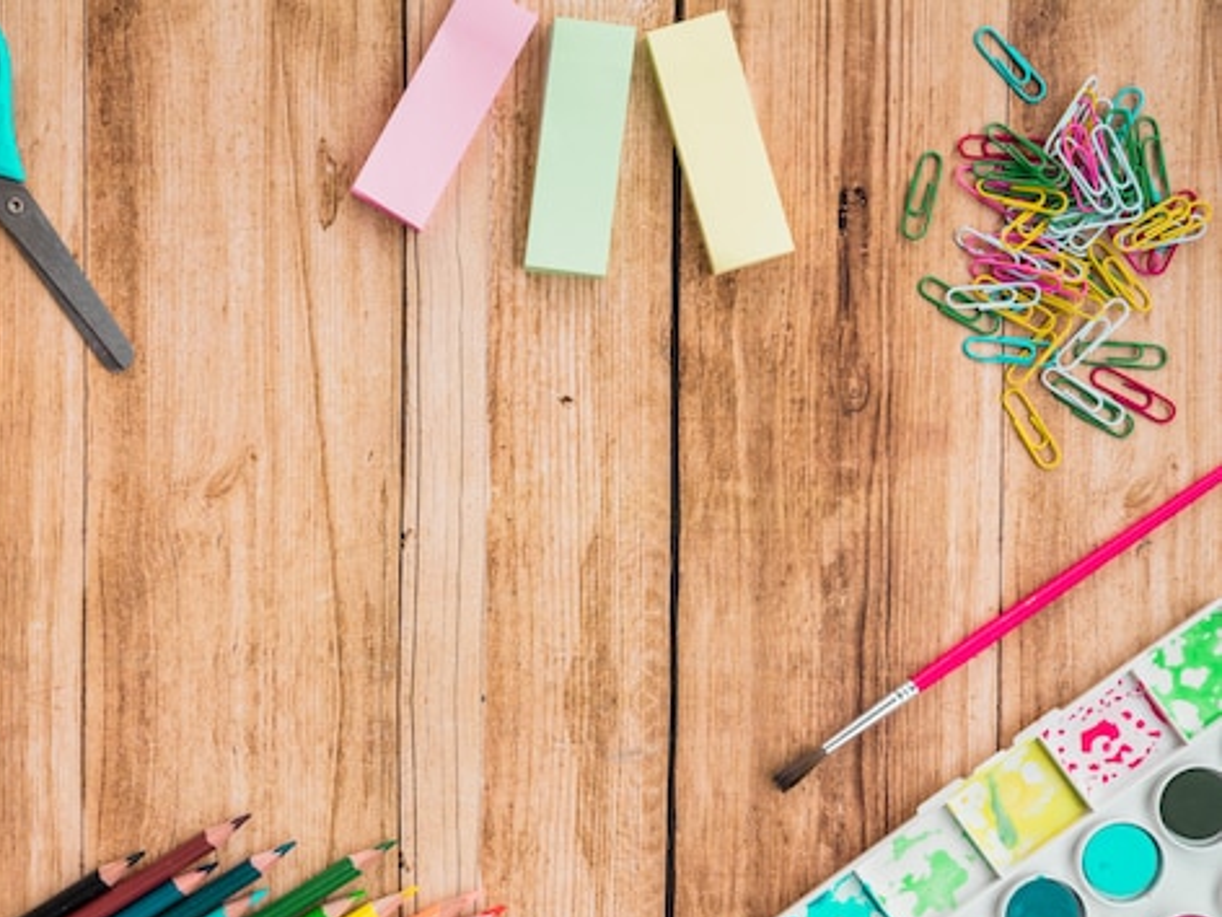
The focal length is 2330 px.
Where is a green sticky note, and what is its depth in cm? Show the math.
Position in the image: (578, 146)
Edge pixels: (563, 273), (594, 24)
Span in pixels = sqrt((594 - 563)**2 + (273 - 24)**2) = 251 px
Real span ~ 7.7 cm
Depth = focal length * real span / span in pixels = 2330 * 7.7 / 251 = 71.5 cm
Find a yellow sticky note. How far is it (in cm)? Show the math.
Position in the image: (718, 141)
Edge pixels: (684, 22), (754, 262)
Span in pixels = sqrt((754 - 684)**2 + (262 - 22)**2) = 250 px
Real span ~ 7.7 cm
Depth = focal length * real span / span in pixels = 2330 * 7.7 / 250 = 71.8 cm
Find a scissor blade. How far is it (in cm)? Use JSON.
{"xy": [60, 273], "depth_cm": 71.2}
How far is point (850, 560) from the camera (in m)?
0.735
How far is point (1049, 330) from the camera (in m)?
0.735
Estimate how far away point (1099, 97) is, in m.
0.735
